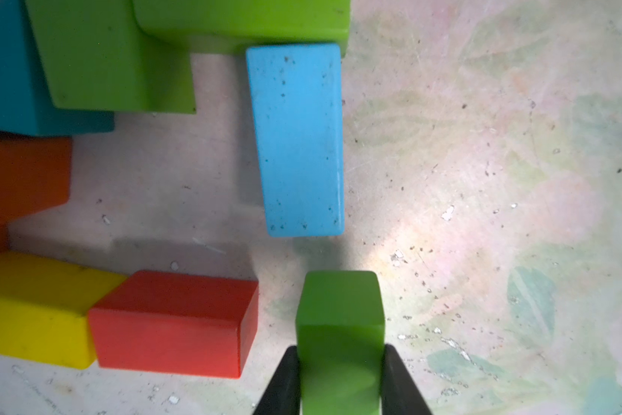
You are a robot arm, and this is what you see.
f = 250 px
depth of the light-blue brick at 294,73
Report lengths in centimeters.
7.4 cm.

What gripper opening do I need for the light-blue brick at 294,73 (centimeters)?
2.7 cm.

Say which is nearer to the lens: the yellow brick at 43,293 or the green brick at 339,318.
The green brick.

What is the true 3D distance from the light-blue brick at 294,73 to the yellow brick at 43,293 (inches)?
5.3 in.

